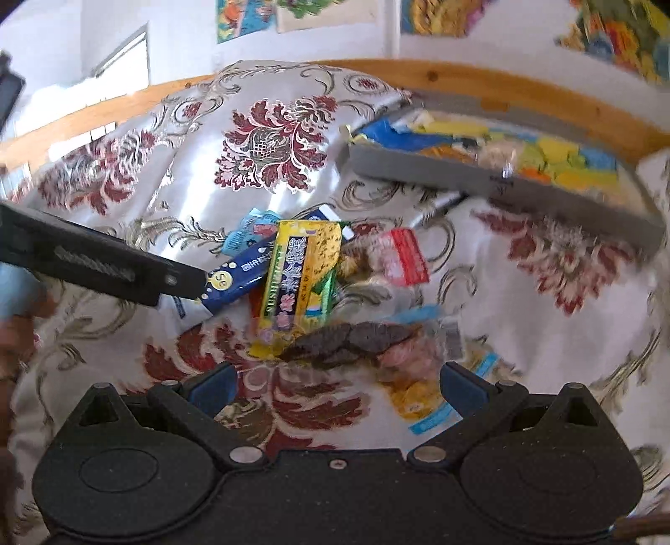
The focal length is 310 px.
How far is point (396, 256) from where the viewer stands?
235mm

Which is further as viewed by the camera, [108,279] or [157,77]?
[157,77]

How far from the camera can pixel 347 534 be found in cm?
3.7

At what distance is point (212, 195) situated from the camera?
0.317 m

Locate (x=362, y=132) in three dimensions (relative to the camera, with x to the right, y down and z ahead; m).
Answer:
(0.028, -0.187, 0.342)

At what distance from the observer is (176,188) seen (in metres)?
0.283

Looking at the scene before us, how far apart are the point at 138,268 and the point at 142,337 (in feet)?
0.417

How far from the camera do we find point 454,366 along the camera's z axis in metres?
0.116

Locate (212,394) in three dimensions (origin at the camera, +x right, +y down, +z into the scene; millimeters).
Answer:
(-46, 38, 101)

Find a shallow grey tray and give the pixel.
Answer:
(482,180)

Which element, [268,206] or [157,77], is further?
[157,77]

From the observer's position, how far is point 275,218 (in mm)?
304

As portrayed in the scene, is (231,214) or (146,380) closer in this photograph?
(146,380)

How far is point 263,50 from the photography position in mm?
608

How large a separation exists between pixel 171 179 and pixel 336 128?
8.34 inches

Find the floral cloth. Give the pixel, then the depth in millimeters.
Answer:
[260, 138], 361 millimeters

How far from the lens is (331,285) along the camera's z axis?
0.219 metres

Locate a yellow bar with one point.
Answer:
(300,277)

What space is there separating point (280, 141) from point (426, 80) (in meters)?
0.290

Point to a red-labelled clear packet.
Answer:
[404,258]

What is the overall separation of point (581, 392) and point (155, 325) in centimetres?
26.3

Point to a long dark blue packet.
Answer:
(247, 271)
